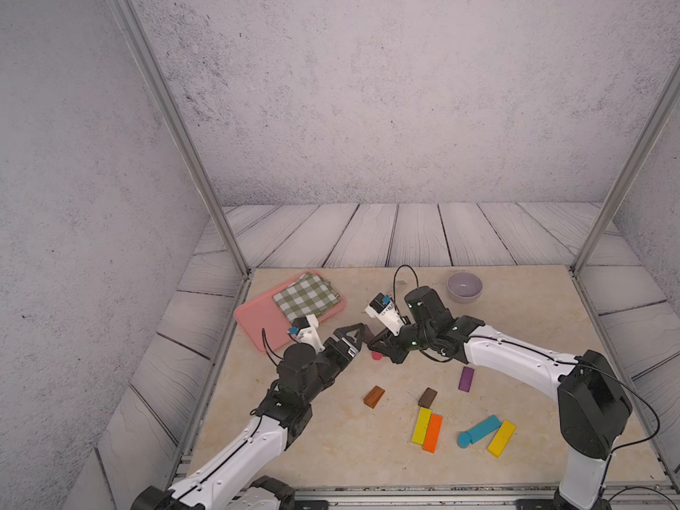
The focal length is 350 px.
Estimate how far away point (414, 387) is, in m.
0.95
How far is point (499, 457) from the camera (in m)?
0.83
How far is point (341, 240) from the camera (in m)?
1.19
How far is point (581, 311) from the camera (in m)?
1.12
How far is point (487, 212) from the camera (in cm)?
111.0
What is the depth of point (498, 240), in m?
1.19
